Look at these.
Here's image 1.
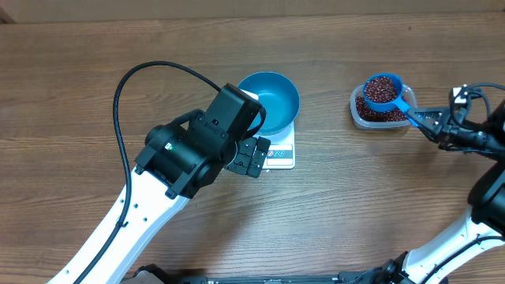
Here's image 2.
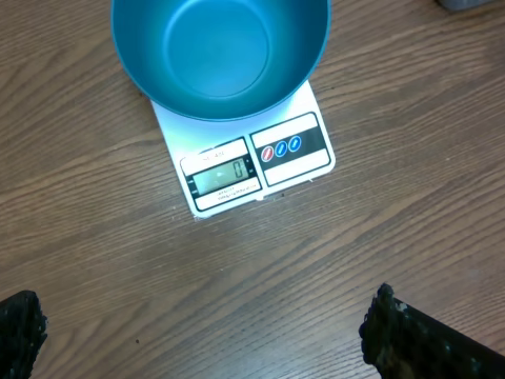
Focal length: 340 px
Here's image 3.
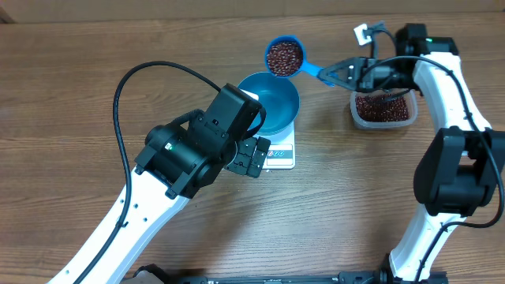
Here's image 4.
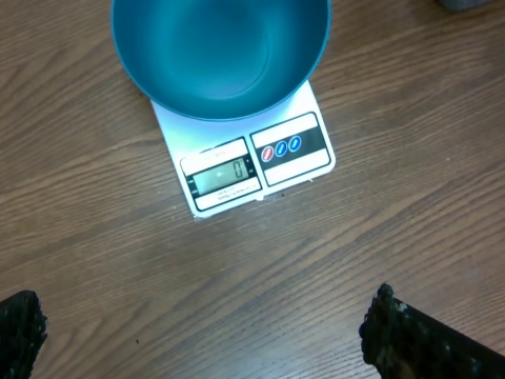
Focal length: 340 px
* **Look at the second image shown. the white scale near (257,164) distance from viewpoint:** 33.7 cm
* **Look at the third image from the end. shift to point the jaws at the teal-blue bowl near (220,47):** 1.0 cm right / 5.1 cm up
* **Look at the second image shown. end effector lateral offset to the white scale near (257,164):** 4.6 cm right
